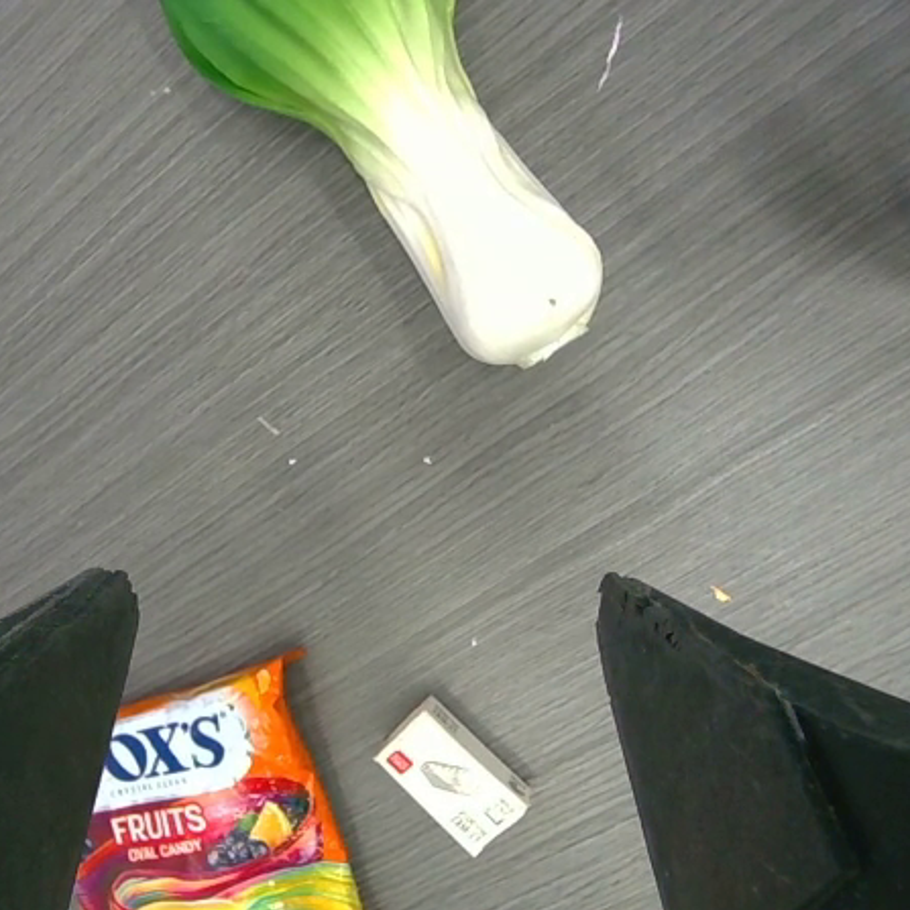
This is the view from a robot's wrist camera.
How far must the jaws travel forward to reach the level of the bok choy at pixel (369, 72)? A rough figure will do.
18 centimeters
